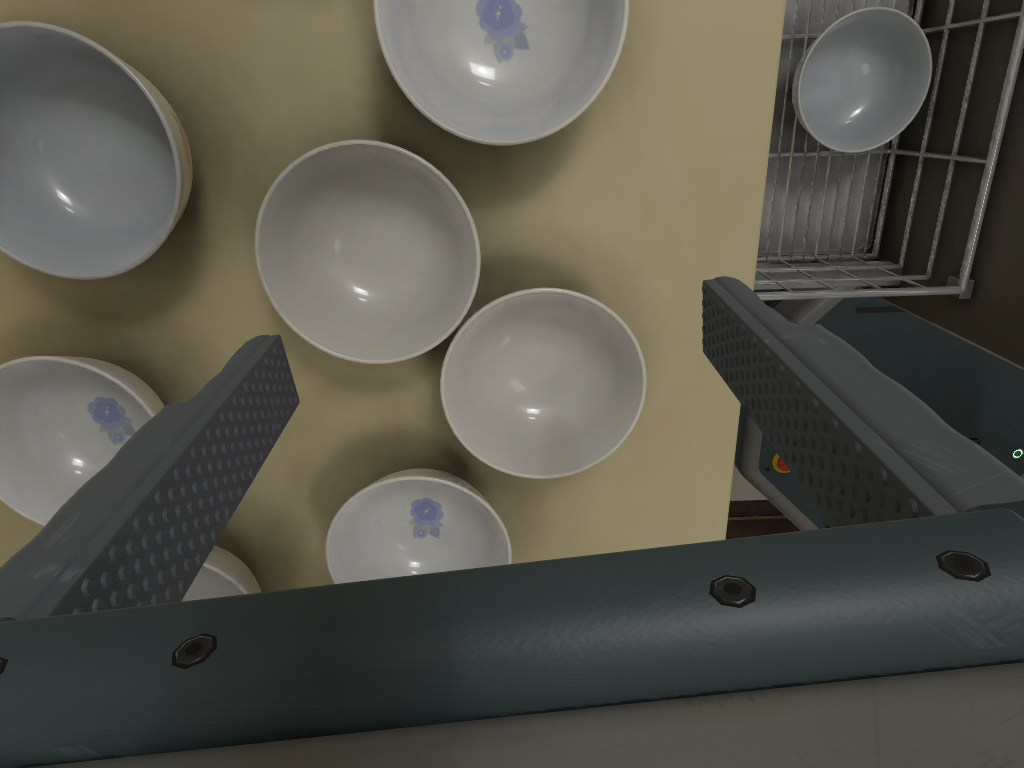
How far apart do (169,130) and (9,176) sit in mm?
106

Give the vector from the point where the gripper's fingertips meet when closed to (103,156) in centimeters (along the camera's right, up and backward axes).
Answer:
(-21.0, 10.7, -14.4)

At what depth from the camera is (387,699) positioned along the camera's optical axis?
2.51 inches

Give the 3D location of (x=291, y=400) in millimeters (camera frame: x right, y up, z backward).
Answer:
(-68, -5, -205)

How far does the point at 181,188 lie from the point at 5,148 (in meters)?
0.105

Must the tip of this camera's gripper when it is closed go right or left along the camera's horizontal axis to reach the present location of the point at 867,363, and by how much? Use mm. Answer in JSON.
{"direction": "right", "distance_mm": 79}

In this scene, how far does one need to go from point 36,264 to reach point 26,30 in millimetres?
104

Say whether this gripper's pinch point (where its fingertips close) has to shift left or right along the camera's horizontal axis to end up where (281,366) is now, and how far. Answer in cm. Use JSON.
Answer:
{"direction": "left", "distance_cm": 6.4}

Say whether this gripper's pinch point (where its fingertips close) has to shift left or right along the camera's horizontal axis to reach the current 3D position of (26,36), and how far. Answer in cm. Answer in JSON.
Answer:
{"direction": "left", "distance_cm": 20.9}

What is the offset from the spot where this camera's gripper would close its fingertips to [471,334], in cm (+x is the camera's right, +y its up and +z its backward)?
(-1.7, 1.4, -15.6)

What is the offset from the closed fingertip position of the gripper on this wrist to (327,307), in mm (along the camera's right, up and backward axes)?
(-96, 29, -157)

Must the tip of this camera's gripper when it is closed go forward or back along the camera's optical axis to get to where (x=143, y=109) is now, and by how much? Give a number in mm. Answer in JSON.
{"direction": "forward", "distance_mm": 133}

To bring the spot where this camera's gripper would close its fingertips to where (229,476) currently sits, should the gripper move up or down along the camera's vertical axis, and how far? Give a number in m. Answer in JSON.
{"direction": "down", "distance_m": 0.035}

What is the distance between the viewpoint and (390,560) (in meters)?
0.441

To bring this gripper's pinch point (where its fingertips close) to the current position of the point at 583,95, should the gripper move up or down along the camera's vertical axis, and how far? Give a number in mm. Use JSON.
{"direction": "up", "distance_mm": 121}

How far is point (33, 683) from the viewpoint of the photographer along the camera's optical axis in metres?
0.071

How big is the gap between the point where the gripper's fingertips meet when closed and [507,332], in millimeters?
182

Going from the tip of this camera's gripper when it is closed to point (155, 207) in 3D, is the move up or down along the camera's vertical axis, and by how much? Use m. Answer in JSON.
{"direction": "up", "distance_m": 0.082}

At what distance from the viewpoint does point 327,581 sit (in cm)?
47.3

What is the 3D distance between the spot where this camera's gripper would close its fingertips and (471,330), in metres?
0.151
